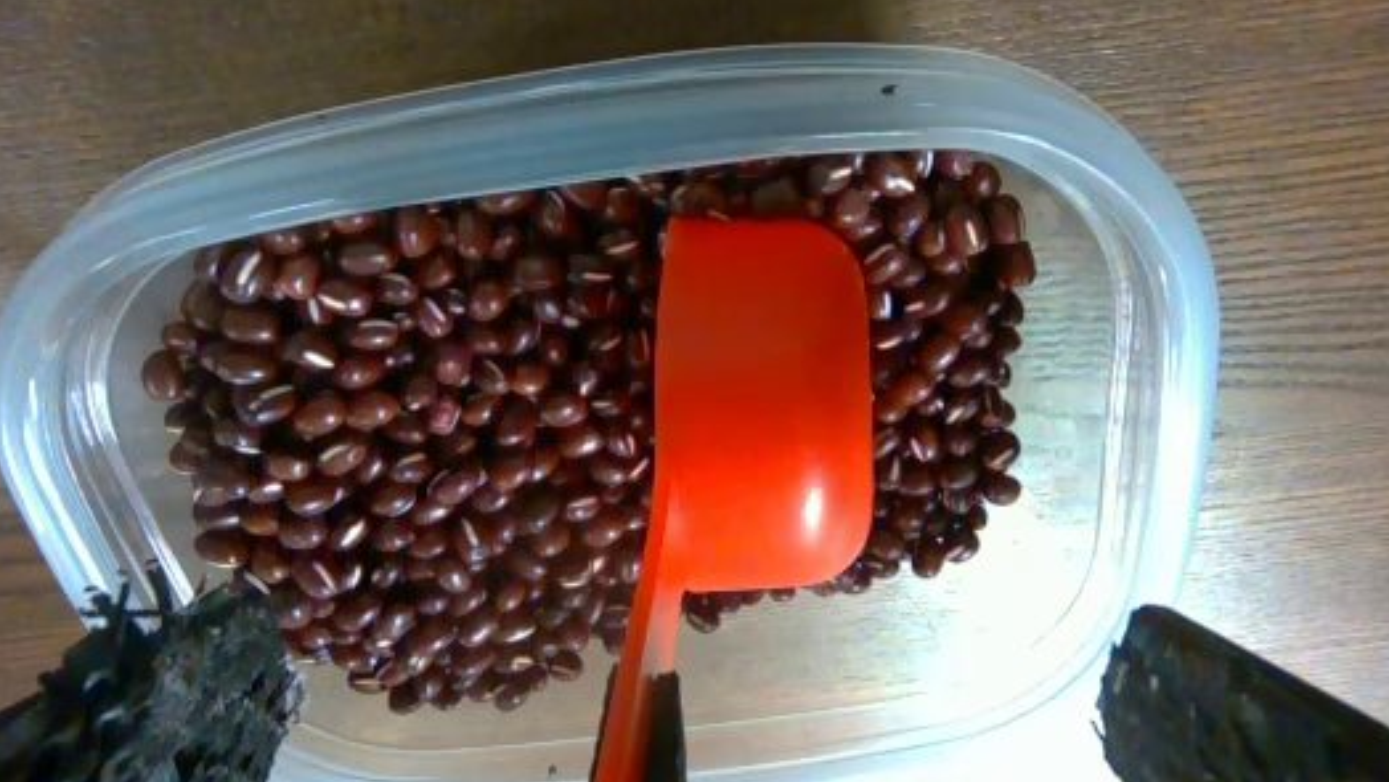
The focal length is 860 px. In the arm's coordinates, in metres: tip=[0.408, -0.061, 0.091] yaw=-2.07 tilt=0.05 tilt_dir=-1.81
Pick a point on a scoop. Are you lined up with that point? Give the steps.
Scoop: at (764, 444)
Spot straight below the gripper: (700, 533)
Gap right in the picture ~ 0.009 m
Gap up in the picture ~ 0.011 m
Picture right, in the arm's axes = (cos(yaw), sin(yaw)) = (cos(-2.07), sin(-2.07)) = (-0.479, -0.878)
Picture up, in the arm's axes = (-sin(yaw), cos(yaw)) = (0.878, -0.479)
Move = gap right * picture right + gap up * picture up = 0.009 * (-0.479, -0.878) + 0.011 * (0.878, -0.479) = (0.005, -0.013) m
Goal = tip + move = (0.408, -0.061) + (0.005, -0.013) = (0.413, -0.074) m
Length of the move = sqrt(0.005**2 + (-0.013)**2) = 0.014 m
Lined up (within 0.02 m)? 0.014 < 0.02, so yes
